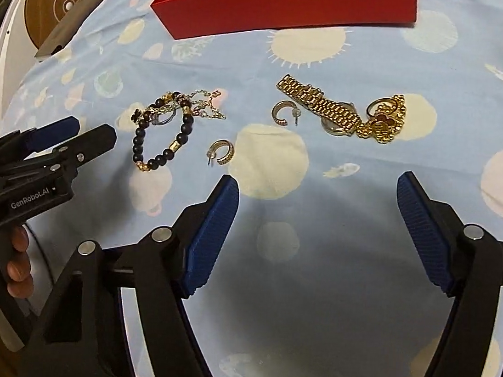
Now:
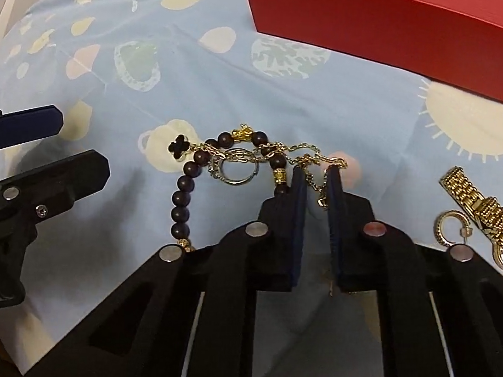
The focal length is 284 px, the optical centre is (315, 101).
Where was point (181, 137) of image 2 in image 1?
[136, 110]
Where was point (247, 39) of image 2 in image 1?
[169, 46]
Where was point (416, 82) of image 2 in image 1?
[266, 34]
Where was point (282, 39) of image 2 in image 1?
[189, 38]
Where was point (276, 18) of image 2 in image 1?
[182, 27]
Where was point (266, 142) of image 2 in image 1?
[178, 96]
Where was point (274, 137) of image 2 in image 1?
[183, 92]
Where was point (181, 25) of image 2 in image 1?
[132, 51]
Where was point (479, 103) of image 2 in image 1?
[312, 31]
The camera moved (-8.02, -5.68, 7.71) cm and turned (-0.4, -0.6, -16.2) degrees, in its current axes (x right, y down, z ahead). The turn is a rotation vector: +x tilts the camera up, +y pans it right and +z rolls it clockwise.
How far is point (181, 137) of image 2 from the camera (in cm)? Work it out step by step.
In image 1: (136, 110)
Lens distortion: too large to triangulate
Estimated depth ≈ 13.9 cm
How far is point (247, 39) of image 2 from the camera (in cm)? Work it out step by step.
In image 1: (169, 46)
Lens distortion: too large to triangulate
Estimated depth ≈ 18.6 cm
